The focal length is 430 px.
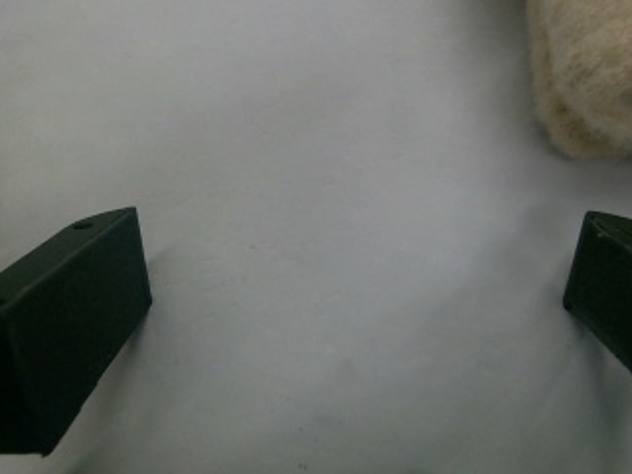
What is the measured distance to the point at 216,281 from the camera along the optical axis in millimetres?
98

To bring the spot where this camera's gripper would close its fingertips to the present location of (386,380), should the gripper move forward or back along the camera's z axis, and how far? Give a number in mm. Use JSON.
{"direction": "back", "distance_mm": 22}

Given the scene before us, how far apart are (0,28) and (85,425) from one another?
0.12 meters

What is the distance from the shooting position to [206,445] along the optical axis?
84 mm

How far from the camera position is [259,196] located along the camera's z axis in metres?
0.11

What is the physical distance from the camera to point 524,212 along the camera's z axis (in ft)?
0.34

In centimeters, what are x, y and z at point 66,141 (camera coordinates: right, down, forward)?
(-6.5, -2.5, 11.4)

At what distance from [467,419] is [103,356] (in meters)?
0.07

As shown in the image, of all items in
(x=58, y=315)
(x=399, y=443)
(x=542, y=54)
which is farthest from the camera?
(x=542, y=54)

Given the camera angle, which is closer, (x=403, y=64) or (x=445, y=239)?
(x=445, y=239)

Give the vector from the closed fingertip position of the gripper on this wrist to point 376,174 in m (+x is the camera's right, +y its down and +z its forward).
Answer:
(0.002, -0.018, -0.002)

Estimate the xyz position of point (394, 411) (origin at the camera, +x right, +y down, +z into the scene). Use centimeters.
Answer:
(1.6, 3.5, 8.6)

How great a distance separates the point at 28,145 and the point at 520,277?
128 millimetres

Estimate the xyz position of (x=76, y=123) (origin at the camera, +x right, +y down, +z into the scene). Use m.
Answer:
(-0.064, -0.030, 0.116)

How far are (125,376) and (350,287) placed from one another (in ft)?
0.17

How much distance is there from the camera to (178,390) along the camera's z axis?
0.291 ft

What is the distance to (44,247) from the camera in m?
0.07

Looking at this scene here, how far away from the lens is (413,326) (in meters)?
0.09

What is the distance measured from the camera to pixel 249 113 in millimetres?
117

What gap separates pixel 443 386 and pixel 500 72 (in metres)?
0.09

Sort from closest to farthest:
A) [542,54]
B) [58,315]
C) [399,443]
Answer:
[58,315], [399,443], [542,54]

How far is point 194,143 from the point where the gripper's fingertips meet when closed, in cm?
5.3

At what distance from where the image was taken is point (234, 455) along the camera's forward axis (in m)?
0.08

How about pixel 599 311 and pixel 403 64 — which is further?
pixel 403 64

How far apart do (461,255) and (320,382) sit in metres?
0.04

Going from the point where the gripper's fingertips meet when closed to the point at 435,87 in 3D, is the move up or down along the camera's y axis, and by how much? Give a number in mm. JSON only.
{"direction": "up", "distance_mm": 45}

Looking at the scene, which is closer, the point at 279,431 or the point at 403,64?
the point at 279,431
